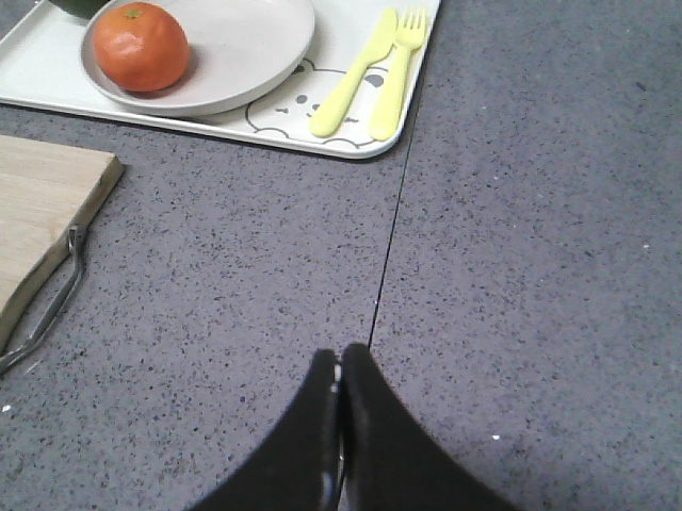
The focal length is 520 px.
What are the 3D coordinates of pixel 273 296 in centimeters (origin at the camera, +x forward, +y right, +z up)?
(32.6, -4.0, -3.3)

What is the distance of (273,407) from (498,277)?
0.155m

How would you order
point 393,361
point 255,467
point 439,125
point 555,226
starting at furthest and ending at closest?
point 439,125 > point 555,226 > point 393,361 > point 255,467

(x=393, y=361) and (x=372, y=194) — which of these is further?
(x=372, y=194)

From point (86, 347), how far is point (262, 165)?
6.70 inches

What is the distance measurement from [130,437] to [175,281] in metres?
0.096

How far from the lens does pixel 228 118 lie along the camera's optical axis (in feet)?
1.368

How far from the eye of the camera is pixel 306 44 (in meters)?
0.436

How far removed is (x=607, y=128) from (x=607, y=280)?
13.6cm

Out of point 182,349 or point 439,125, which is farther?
point 439,125

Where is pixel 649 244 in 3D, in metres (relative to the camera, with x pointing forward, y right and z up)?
(0.332, 0.196, -0.001)

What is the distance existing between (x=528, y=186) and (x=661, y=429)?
0.168m

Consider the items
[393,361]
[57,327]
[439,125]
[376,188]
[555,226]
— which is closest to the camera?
[393,361]

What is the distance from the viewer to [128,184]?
0.387m

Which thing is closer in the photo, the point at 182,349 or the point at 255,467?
the point at 255,467

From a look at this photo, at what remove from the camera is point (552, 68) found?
0.436 m

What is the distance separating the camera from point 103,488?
26.8 cm

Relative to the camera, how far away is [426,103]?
420mm

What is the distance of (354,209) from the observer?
1.188 ft

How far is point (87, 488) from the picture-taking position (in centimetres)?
26.8

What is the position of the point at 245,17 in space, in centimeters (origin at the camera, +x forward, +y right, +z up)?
(49.8, -8.7, 21.3)

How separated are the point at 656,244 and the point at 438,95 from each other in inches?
7.60

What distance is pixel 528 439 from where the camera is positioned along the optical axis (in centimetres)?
27.0
